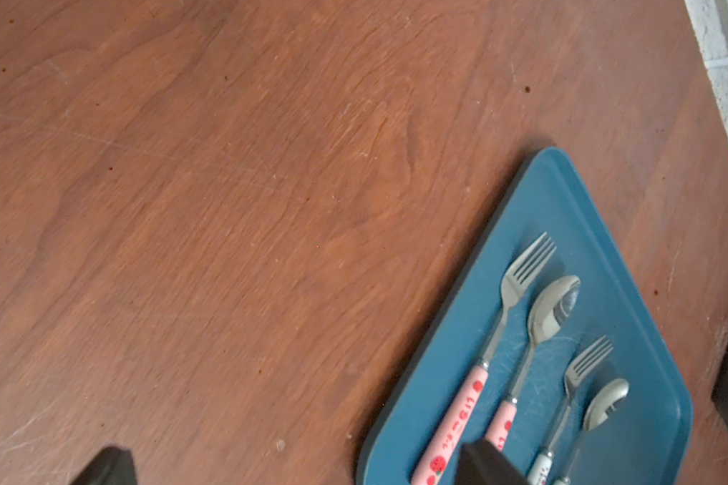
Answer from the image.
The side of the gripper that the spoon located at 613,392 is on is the right.
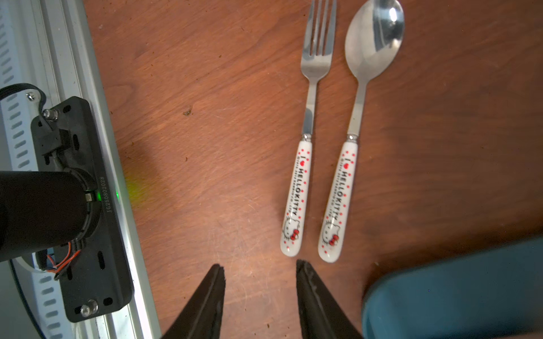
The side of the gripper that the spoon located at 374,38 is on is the right.
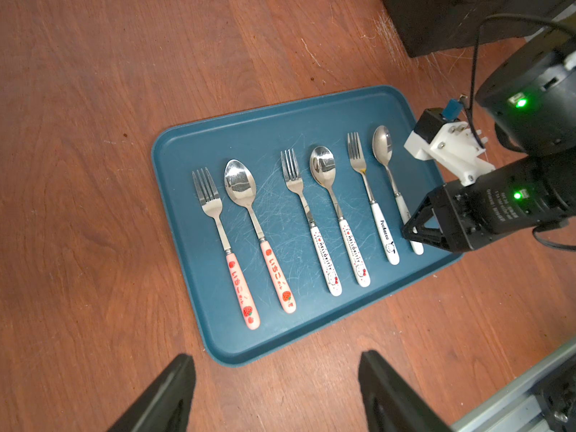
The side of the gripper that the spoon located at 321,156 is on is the right.
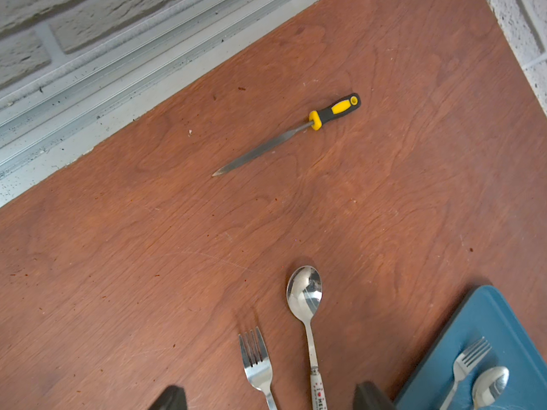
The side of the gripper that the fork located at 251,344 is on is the left.
